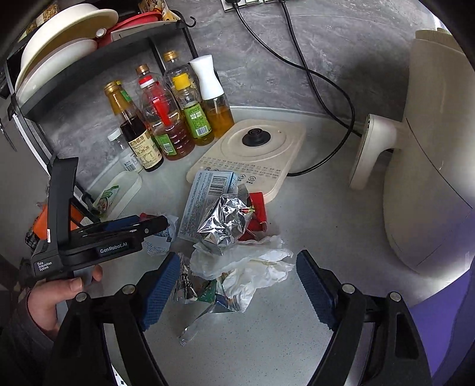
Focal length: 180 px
the silver foil wrapper at x=226, y=220 broader than 10 centimetres
Answer yes or no.
no
If I'm looking through this camera, how far away is the barcode at x=218, y=183 (centimeters)? No need to be exact. Spell it out.
twenty-five centimetres
Quick question, how long is the silver foil wrapper at x=226, y=220 (centimeters)? No need to be exact. Spell it out.
seven centimetres
Using depth, how far is the silver foil wrapper at x=226, y=220 from the barcode at x=218, y=183 (centimeters)? No need to be exact. Spell it out.
eight centimetres
